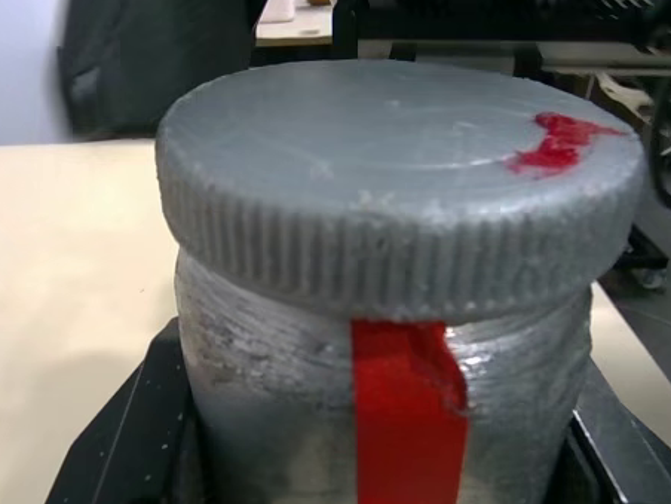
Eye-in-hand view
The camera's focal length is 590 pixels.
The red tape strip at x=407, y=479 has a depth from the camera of 5.6 cm.
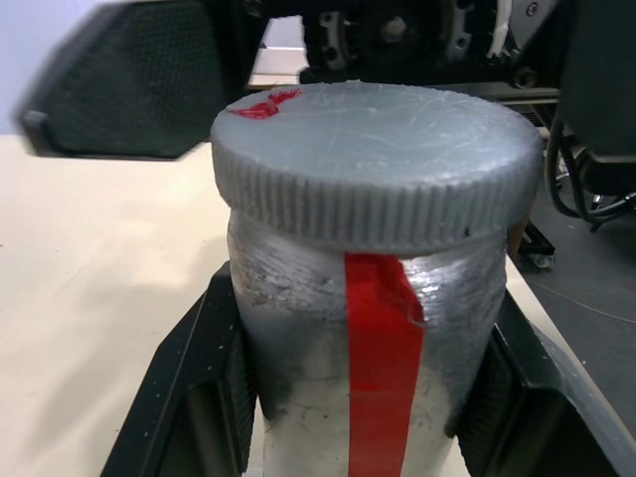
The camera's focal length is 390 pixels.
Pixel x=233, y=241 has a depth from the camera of 6.2 cm.
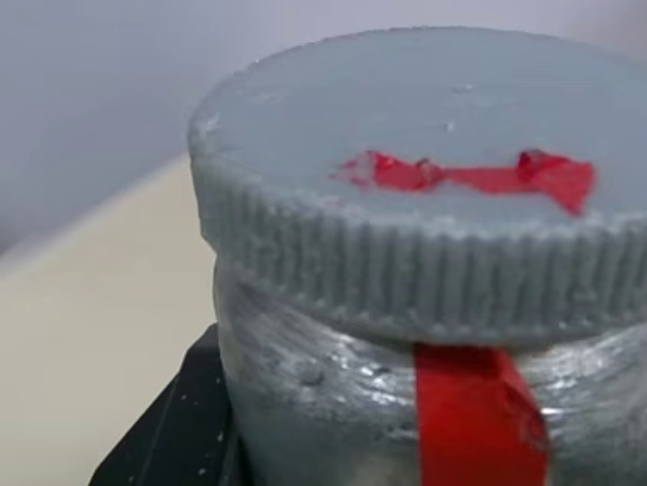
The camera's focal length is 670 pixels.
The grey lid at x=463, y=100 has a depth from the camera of 6.6 cm.
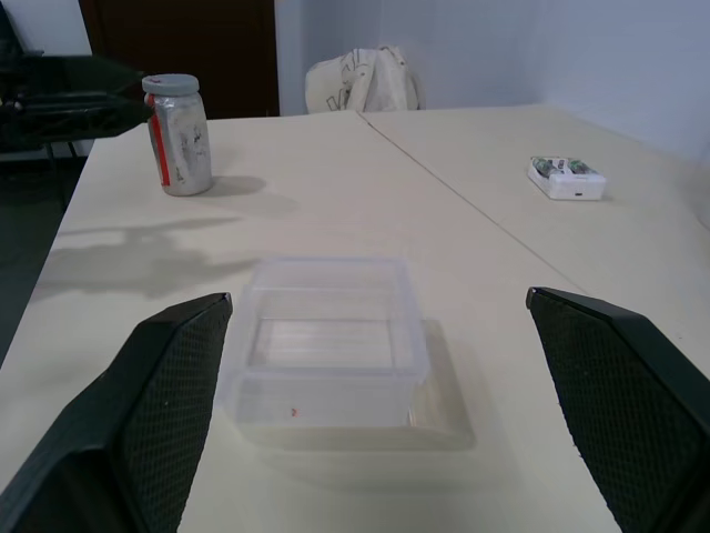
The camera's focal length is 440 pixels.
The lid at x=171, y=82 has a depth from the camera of 40.3 cm.
